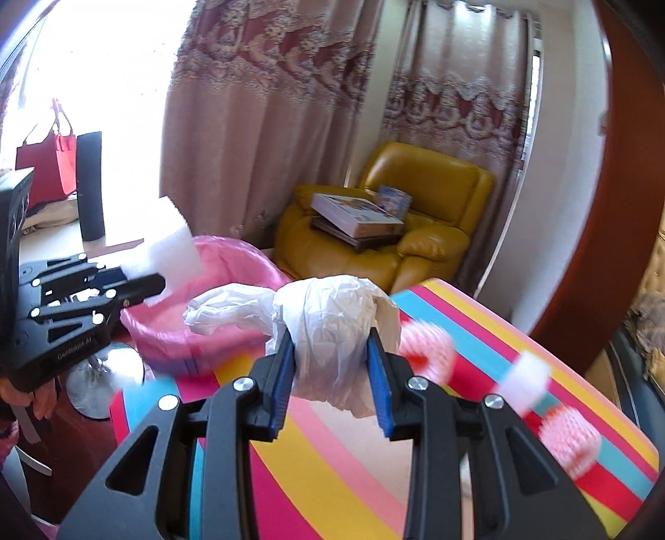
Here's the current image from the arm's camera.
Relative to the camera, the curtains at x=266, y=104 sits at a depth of 96.9 cm.
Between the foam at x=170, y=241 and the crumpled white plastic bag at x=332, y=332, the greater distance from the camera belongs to the foam.
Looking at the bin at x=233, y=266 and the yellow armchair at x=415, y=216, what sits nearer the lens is the bin.
